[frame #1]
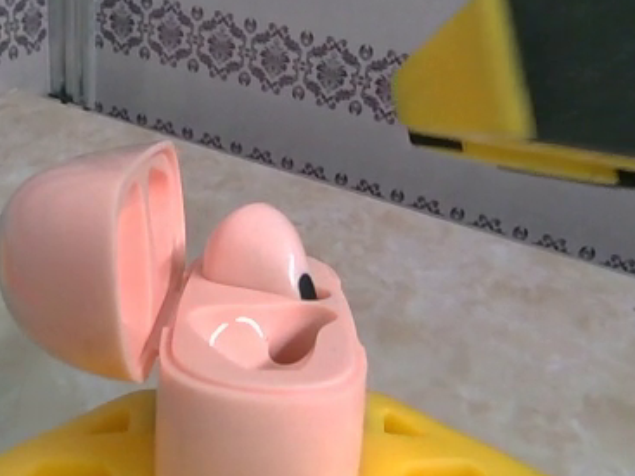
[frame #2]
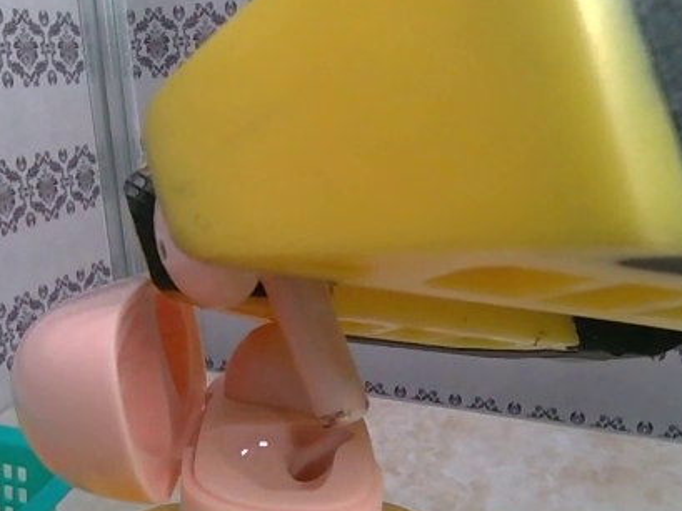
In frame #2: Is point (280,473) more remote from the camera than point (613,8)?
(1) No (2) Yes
2
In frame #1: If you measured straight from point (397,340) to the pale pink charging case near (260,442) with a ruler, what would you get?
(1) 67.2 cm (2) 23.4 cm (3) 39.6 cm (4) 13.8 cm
3
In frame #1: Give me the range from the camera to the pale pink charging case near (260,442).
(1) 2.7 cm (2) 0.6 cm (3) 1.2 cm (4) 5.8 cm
4
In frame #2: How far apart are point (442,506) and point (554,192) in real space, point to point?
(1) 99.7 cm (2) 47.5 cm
2
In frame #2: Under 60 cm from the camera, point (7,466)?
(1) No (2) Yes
2
